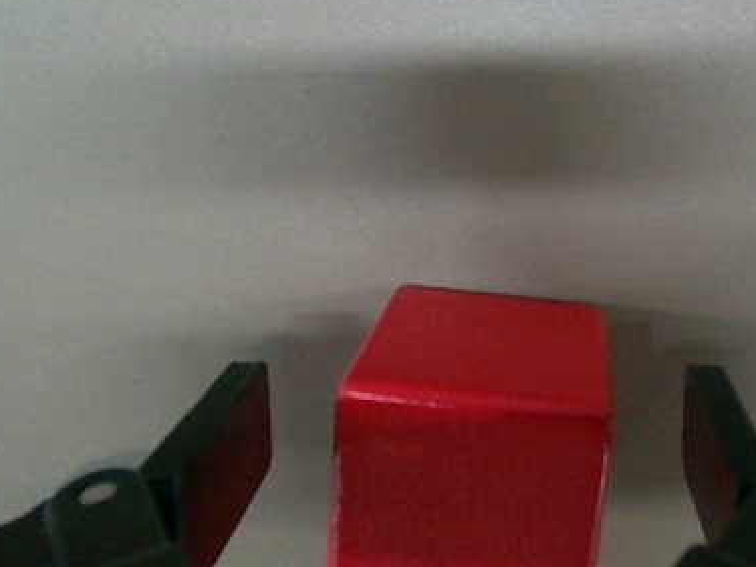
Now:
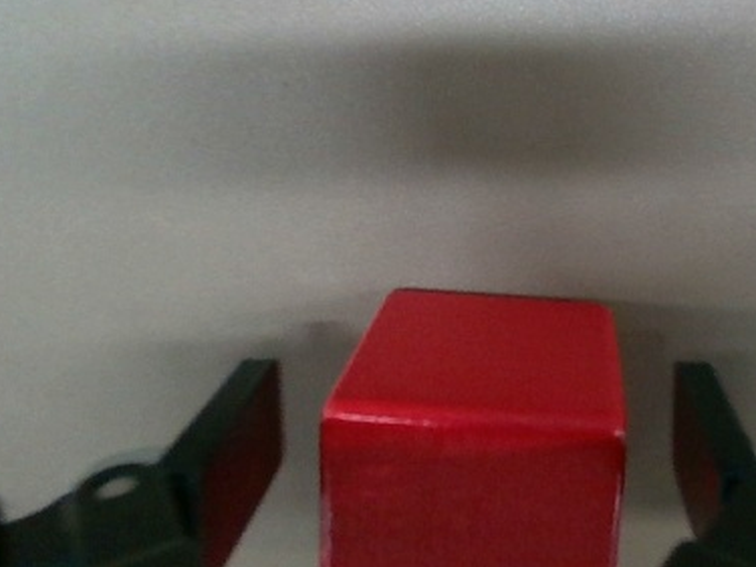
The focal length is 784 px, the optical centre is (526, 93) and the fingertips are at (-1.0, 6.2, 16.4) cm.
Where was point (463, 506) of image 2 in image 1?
[462, 480]
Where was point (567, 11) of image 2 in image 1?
[572, 33]
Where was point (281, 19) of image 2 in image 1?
[307, 30]
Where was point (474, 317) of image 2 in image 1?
[475, 313]
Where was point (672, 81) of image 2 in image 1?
[666, 102]
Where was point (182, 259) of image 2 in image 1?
[202, 251]
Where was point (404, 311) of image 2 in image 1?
[410, 305]
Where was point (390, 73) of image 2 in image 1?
[405, 85]
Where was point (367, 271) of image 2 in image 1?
[377, 267]
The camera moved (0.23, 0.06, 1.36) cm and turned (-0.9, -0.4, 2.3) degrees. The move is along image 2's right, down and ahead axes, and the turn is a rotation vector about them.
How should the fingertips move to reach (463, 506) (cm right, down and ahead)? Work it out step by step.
In image 1: (462, 480)
Lens distortion: small
Without the rotation = (462, 480) rotated by (0.9, 0.4, -2.3) degrees = (483, 467)
Shift in y = 467 − 506 = -39 px
Pixels from centre = 467 − 93 = 374 px
Depth = (focal length × move down − pixels from centre × move ahead) ÷ shift = (784 × 0.06 − 374 × 1.36) ÷ (-39) = (47.04 − 508.64) ÷ (-39) = -461.6 ÷ (-39) = 11.8 cm
Right of the camera = (x − centre x) × depth ÷ focal length = (463 − 526) × 11.8 ÷ 784 = -0.9 cm
Down from the camera = (y − centre y) × depth ÷ focal length = (506 − 93) × 11.8 ÷ 784 = 6.2 cm
Offset = (right, down, depth) − fingertips = (-0.9, 6.2, 11.8) − (-1.0, 6.2, 16.4) = (0.1, 0.0, -4.6) cm
Would the fingertips close on that exact spot? maybe
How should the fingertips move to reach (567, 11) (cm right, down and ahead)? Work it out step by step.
In image 1: (572, 33)
Lens distortion: small
Without the rotation = (572, 33) rotated by (0.9, 0.4, -2.3) degrees = (575, 19)
Shift in x = 575 − 567 = 8 px, too small to triangulate
Estimated depth ≈ 16.0 cm
Right of the camera = (x − centre x) × depth ÷ focal length = (567 − 526) × 16.0 ÷ 784 = 0.8 cm
Down from the camera = (y − centre y) × depth ÷ focal length = (11 − 93) × 16.0 ÷ 784 = -1.7 cm
Offset = (right, down, depth) − fingertips = (0.8, -1.7, 16.0) − (-1.0, 6.2, 16.4) = (1.8, -7.9, -0.4) cm
Would the fingertips close on that exact spot? no
